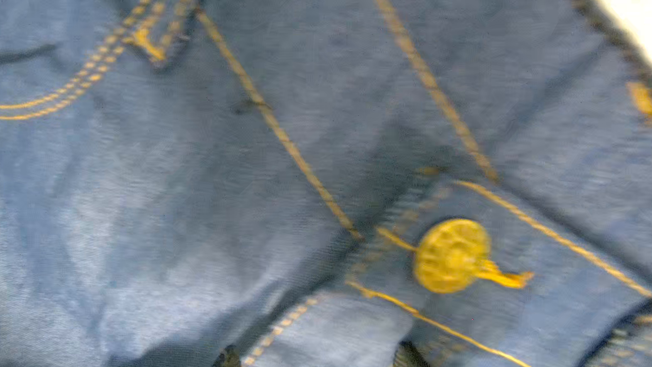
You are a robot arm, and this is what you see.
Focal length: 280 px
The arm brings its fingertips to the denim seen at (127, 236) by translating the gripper 7.5 cm left, 2.6 cm up and 3.2 cm forward.
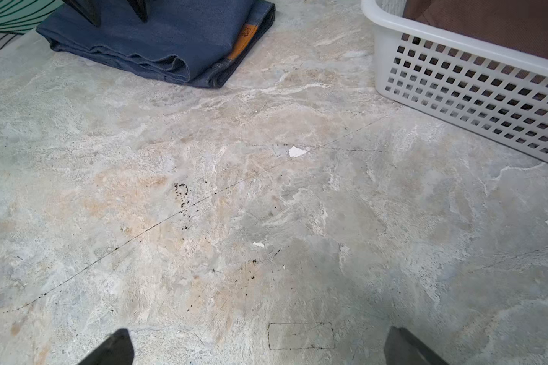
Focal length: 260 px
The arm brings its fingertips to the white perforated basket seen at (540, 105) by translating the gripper 24.0 cm right, 5.6 cm up and 16.5 cm forward.
